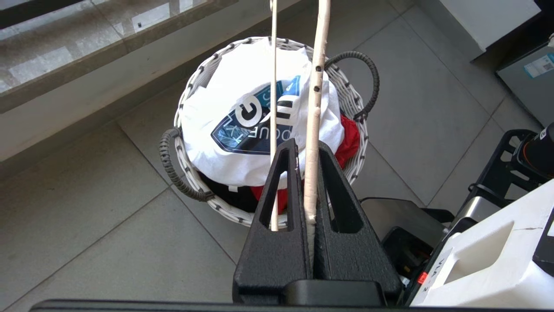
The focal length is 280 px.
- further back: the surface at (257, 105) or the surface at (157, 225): the surface at (157, 225)
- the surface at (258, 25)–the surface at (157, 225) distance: 67.8 centimeters
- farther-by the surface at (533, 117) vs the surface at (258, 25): 42.3 centimeters
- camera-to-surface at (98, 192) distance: 70.2 centimeters
